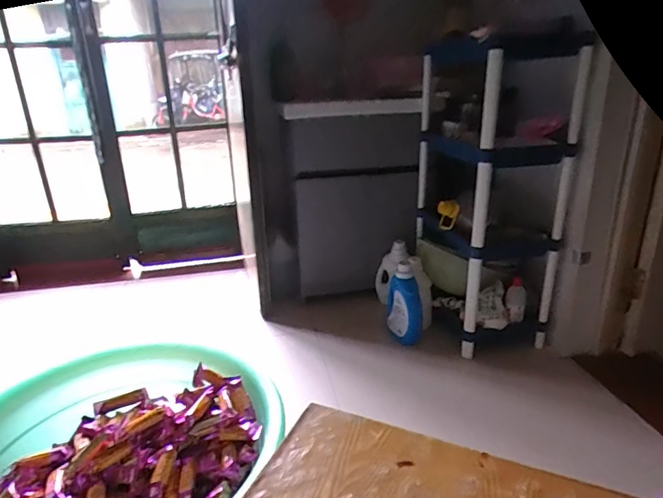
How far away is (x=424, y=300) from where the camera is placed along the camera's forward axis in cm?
165.1

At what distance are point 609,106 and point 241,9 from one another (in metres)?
1.019

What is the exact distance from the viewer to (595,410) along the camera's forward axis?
1.267 metres

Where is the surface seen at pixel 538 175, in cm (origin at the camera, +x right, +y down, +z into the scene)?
(62.4, -22.3, 137.8)

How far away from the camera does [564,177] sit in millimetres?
1356

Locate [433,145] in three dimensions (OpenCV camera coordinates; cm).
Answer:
(36.9, -37.4, 164.2)

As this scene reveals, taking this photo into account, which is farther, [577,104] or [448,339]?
[448,339]

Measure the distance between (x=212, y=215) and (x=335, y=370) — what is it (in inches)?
47.22

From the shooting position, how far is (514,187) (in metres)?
1.419

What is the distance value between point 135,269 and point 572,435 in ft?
6.776

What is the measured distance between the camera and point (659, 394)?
4.351 ft

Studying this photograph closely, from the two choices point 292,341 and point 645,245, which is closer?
point 645,245

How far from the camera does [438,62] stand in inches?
61.18

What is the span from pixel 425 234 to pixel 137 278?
1495 millimetres

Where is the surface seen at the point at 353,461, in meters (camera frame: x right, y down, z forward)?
(0.024, 0.231, 0.498)

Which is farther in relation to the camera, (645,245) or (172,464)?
(645,245)

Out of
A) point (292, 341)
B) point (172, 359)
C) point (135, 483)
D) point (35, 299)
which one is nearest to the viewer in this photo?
point (135, 483)

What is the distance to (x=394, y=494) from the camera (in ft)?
1.504

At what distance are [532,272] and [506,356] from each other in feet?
0.943

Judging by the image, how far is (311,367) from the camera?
1612mm

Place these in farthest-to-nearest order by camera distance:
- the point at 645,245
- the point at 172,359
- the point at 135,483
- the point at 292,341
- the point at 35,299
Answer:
the point at 35,299 > the point at 292,341 > the point at 645,245 > the point at 172,359 > the point at 135,483

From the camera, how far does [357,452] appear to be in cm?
50.9

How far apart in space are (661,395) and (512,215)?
0.666 m
